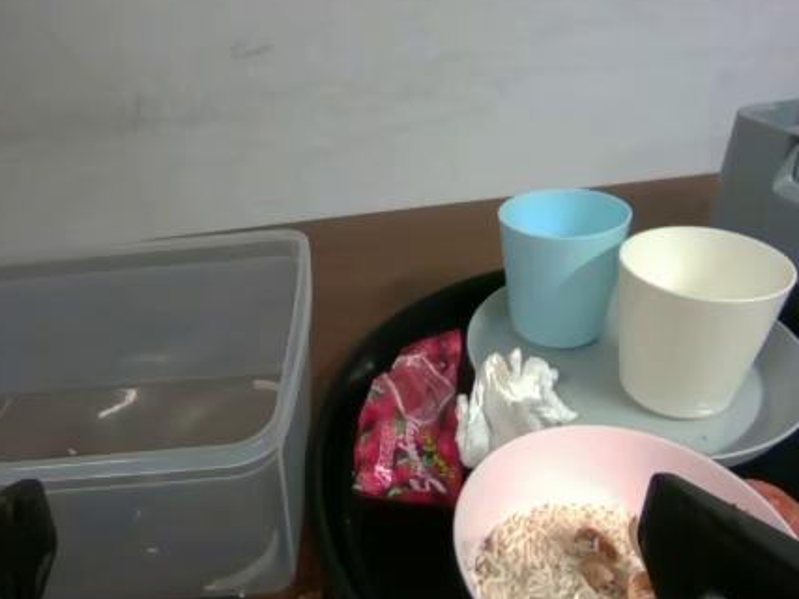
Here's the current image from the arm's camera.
Operator: Is the fingertip distance to the grey plate located at [768, 412] shorter than 100 mm?
[A] Yes [B] No
Robot: B
Operator: Is the fingertip distance to the white-pink bowl located at [581, 463] shorter than 90 mm?
[A] No [B] Yes
Robot: A
